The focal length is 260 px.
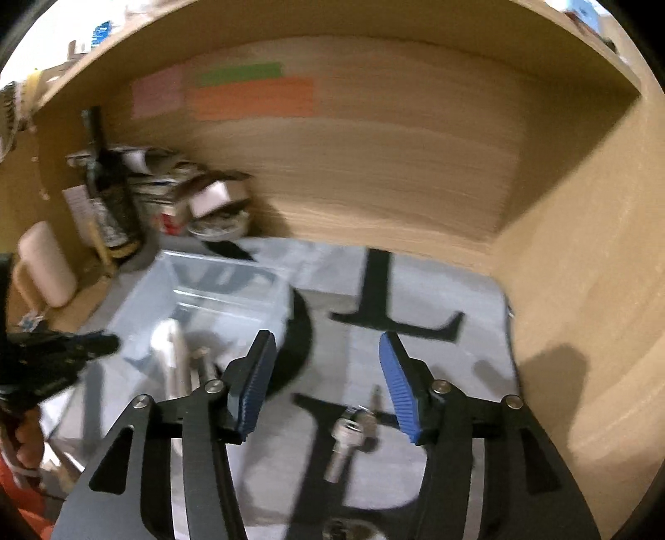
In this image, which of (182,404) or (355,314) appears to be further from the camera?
(355,314)

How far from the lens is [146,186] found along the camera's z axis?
31.3cm

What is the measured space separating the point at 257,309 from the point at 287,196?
20.7cm

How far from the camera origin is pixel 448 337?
0.28 meters

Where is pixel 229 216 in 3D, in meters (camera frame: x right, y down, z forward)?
(-0.153, -0.096, 0.379)

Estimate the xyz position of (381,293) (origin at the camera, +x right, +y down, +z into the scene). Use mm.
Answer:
(72, 22, 335)

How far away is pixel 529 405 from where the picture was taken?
194 mm

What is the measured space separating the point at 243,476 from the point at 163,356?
0.13 m

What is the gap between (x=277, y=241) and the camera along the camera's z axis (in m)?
0.40

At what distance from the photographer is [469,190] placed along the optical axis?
1.113 feet

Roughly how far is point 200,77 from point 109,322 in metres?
0.40

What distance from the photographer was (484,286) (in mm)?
315

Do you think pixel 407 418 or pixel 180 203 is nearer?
pixel 407 418

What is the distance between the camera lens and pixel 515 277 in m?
0.28

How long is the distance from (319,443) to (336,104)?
404 millimetres

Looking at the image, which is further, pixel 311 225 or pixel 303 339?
pixel 311 225

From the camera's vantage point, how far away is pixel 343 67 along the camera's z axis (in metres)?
0.26
